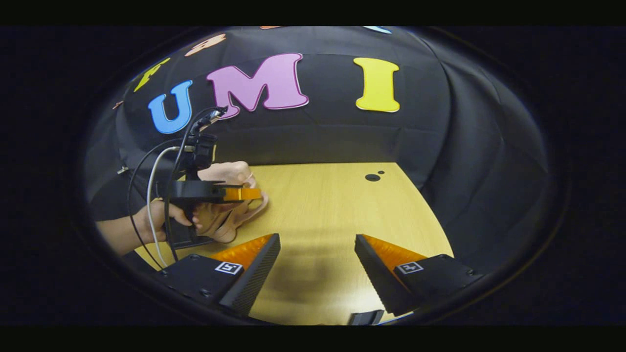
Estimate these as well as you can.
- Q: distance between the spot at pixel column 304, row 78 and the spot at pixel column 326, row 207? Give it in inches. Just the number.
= 18.0
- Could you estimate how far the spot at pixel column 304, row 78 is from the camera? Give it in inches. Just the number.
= 13.1
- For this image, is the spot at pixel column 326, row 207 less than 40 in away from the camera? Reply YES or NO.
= YES
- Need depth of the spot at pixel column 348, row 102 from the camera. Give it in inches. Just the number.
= 15.5
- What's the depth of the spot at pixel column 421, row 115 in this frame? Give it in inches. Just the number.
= 14.6
